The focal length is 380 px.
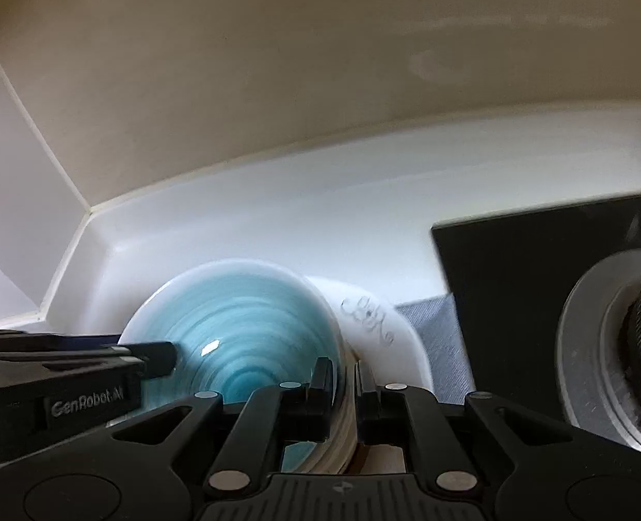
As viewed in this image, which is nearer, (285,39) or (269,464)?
(269,464)

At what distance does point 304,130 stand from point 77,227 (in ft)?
0.90

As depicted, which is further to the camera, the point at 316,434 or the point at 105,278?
the point at 105,278

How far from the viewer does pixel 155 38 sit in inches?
10.53

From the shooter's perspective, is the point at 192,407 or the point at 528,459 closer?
the point at 528,459

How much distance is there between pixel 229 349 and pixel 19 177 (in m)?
0.30

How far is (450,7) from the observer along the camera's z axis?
0.832ft

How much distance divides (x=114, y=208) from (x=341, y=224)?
0.835 ft

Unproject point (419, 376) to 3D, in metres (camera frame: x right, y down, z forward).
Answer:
(0.053, 0.063, 0.197)

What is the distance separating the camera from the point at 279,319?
0.17 meters

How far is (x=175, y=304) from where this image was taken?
0.17 meters

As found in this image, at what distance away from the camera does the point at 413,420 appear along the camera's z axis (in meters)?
0.08

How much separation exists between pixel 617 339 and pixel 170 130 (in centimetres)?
40.5

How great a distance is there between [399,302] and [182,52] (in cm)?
27.2

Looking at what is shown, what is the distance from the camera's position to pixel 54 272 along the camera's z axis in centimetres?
32.9

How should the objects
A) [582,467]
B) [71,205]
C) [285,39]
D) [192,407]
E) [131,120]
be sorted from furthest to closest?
[71,205], [131,120], [285,39], [192,407], [582,467]

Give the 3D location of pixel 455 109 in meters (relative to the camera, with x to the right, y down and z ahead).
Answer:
(0.123, -0.142, 0.325)

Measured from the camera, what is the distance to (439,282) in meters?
0.28

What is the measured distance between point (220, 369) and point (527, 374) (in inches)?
7.13

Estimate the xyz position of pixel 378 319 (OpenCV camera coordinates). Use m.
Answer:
(0.035, 0.035, 0.230)

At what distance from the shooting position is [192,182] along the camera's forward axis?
1.208 feet

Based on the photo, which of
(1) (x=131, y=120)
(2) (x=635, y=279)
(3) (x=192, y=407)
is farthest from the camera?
(1) (x=131, y=120)

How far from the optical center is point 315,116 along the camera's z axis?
0.33 meters
